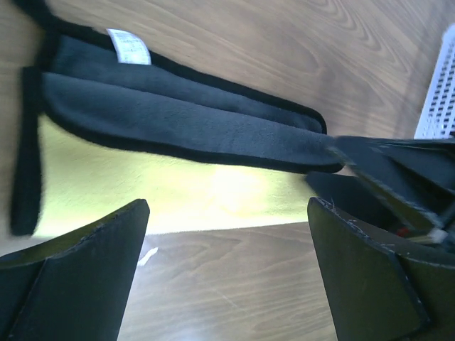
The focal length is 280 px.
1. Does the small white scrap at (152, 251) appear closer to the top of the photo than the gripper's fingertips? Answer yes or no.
No.
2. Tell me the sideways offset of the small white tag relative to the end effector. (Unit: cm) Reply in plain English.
Approximately 6.5 cm to the left.
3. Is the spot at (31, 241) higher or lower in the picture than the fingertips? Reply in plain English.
In the picture, the spot at (31, 241) appears lower than the fingertips.
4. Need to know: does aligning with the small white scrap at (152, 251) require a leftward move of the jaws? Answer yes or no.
yes
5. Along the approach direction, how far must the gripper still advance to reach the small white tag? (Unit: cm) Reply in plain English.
Roughly 10.3 cm ahead of the tips.
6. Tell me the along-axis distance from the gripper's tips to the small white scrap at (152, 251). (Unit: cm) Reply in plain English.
1.0 cm along the approach axis.
